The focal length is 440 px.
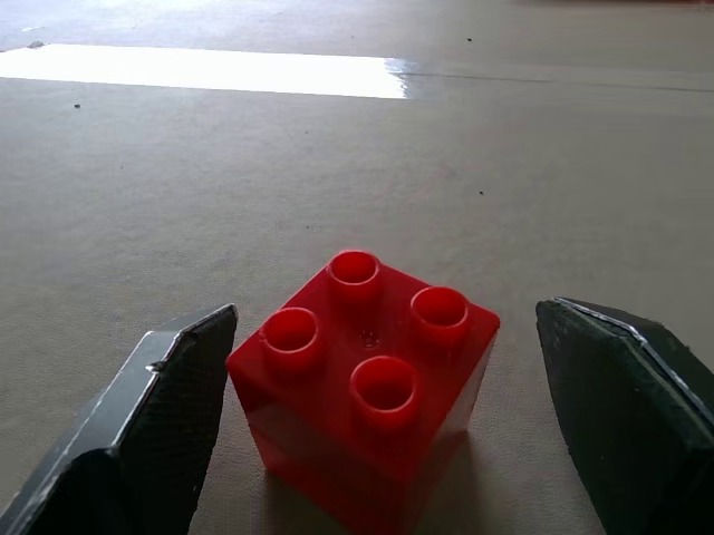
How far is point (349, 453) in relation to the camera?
6.6 centimetres

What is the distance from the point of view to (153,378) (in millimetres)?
66

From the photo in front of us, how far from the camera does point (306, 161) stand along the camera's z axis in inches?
6.85

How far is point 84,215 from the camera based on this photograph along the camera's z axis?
15.3 cm

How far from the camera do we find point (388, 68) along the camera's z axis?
24.0 centimetres

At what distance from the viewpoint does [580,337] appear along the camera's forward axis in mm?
80

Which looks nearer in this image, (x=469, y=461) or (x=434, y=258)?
(x=469, y=461)

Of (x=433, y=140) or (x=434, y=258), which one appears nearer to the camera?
(x=434, y=258)

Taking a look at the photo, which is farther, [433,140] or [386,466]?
[433,140]

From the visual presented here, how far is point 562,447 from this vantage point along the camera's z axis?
0.297 ft

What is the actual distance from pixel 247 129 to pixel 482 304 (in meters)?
0.131

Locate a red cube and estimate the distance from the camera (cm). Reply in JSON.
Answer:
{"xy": [367, 385], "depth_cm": 6.9}

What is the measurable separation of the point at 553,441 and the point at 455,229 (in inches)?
2.79

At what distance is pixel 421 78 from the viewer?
0.231 m

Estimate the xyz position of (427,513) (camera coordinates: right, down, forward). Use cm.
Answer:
(1.5, 4.7, 8.4)

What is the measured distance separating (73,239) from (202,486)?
100mm

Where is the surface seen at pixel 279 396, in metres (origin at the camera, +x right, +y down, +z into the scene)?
(-0.011, 0.021, 0.070)
